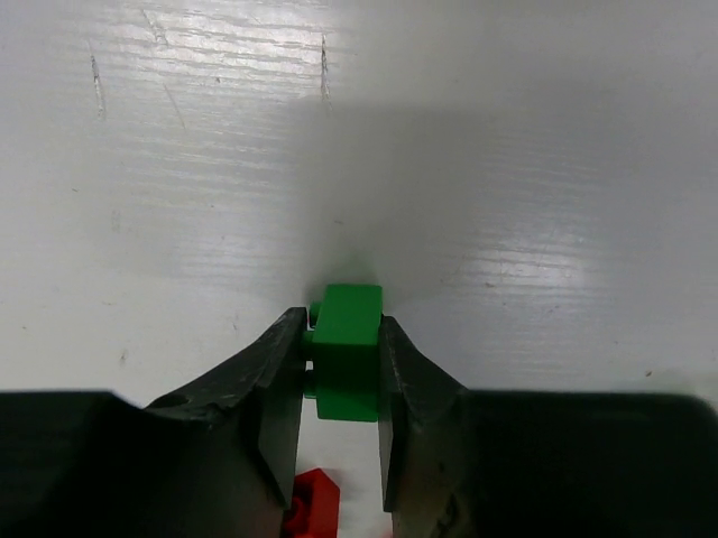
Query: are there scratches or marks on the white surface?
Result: yes, there are a few dark scratches and small marks on it.
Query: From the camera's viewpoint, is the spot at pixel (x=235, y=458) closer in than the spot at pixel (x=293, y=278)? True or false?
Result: True
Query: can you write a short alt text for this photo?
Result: a black robot gripper holds a green toy brick over a scuffed white surface, with a red piece partly visible below.
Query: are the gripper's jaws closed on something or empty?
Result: they're closed on something, pinching it between the two fingertips.
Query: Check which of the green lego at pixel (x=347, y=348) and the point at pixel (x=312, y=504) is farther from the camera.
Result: The point at pixel (x=312, y=504)
